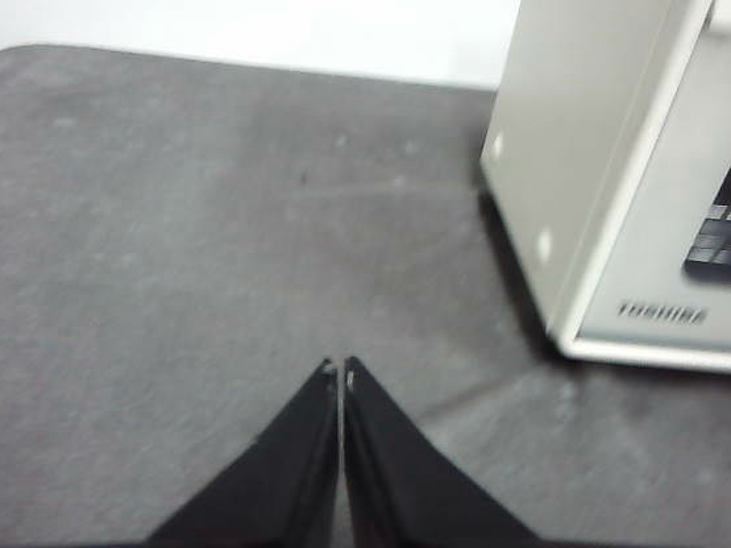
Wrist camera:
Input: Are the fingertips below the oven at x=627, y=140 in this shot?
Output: Yes.
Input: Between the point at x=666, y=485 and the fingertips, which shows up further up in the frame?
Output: In the frame, the fingertips appear further up.
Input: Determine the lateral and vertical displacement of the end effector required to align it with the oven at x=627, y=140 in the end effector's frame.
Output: Shift 11 centimeters to the right and 2 centimeters up.
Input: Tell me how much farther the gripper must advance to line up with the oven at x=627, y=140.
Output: Roughly 12 centimeters.
